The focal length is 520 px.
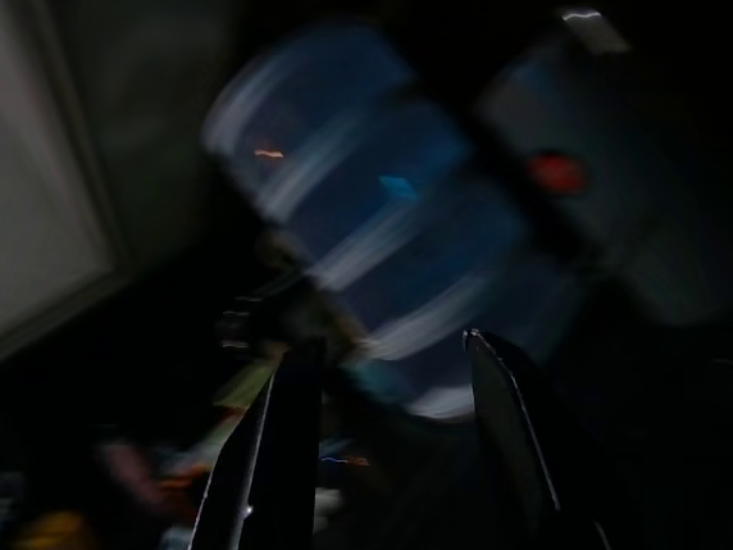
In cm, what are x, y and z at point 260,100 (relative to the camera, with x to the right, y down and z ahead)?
(-11.1, -18.3, 52.9)

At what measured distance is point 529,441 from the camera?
0.246 feet

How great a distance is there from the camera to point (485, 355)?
98 mm

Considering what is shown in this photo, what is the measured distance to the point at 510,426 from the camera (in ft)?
0.269

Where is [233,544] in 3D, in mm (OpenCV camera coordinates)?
(-16, 33, 61)

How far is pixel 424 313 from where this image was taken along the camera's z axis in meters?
0.522

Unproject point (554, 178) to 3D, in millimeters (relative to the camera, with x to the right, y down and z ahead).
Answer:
(145, -74, 395)

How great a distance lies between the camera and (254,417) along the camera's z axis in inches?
3.11

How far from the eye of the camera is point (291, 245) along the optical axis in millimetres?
587

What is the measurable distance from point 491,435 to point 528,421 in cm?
1.3

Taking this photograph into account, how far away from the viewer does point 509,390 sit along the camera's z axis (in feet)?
0.279

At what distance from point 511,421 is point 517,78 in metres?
0.353

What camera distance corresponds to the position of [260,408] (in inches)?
3.18

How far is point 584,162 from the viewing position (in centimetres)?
37.2
